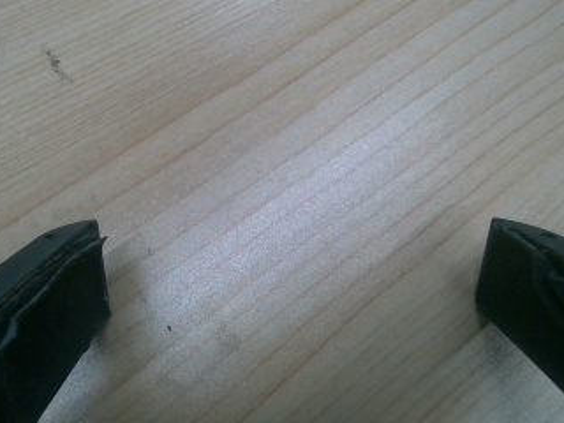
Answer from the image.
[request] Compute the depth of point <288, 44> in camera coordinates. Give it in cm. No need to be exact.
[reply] 12
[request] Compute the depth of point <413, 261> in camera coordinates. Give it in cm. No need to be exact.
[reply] 10
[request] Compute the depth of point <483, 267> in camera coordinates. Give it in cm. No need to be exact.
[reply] 9
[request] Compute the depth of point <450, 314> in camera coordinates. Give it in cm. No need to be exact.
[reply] 10
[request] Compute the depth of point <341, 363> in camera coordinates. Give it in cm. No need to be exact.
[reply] 9
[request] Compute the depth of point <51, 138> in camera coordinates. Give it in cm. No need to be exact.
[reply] 11
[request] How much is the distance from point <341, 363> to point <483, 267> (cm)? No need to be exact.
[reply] 4
